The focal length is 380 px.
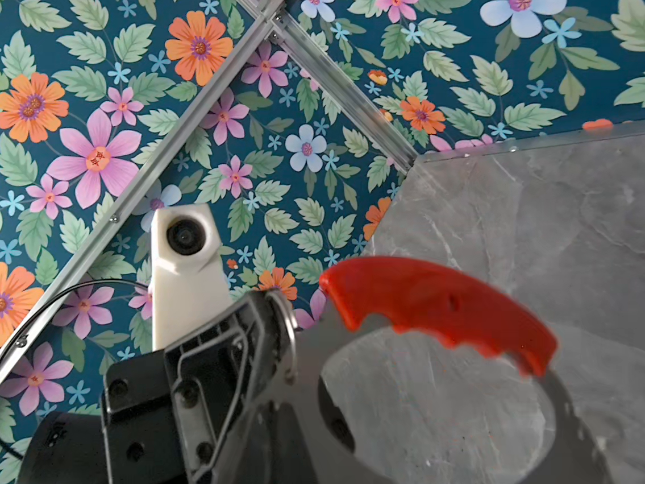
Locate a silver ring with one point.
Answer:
(287,342)

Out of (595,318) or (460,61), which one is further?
(460,61)

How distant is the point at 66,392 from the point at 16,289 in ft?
0.575

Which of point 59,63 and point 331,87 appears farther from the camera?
point 331,87

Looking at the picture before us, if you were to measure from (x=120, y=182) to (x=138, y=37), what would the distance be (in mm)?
235

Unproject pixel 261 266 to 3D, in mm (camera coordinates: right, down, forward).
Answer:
(-119, 41, 729)

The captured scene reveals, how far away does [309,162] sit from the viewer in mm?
755

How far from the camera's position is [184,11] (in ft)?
2.023

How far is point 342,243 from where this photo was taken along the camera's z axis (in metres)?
0.805

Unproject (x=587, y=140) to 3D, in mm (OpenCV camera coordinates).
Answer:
(331, -124, 525)

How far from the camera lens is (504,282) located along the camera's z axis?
48.0 centimetres

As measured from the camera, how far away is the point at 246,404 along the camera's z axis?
0.118 meters

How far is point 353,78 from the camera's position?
0.726 m

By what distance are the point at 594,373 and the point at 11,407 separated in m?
0.743

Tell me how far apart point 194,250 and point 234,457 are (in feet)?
0.487

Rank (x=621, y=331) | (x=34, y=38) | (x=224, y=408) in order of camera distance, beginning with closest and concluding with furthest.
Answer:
(x=224, y=408)
(x=621, y=331)
(x=34, y=38)

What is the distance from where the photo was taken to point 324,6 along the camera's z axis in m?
0.600

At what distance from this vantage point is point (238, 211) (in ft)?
2.291
